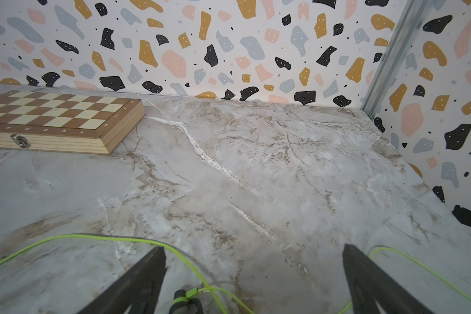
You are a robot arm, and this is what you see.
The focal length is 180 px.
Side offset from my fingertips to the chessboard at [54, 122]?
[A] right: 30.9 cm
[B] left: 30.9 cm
[B] left: 30.9 cm
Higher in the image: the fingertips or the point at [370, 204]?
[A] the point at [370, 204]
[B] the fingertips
[A] the point at [370, 204]
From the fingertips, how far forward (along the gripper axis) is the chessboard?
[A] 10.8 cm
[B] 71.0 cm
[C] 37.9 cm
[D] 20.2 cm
[D] 20.2 cm
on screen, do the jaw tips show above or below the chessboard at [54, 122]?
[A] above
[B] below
[B] below
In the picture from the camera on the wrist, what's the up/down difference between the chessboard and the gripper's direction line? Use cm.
Up: 0.2 cm.
